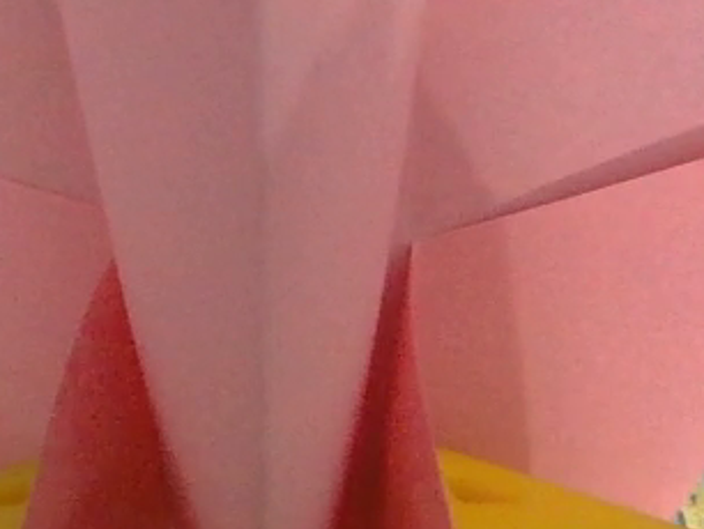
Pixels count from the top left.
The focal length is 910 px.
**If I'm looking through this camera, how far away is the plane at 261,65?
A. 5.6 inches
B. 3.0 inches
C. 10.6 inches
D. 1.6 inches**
B

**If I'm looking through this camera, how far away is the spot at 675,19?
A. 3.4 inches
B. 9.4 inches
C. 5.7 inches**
A

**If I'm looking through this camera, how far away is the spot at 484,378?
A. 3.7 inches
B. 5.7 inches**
A

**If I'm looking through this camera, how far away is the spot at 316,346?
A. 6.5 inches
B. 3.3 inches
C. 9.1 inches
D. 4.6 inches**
B

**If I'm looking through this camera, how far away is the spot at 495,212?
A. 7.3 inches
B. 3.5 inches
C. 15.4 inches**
B

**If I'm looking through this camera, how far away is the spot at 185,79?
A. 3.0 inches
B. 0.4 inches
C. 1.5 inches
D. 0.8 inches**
A

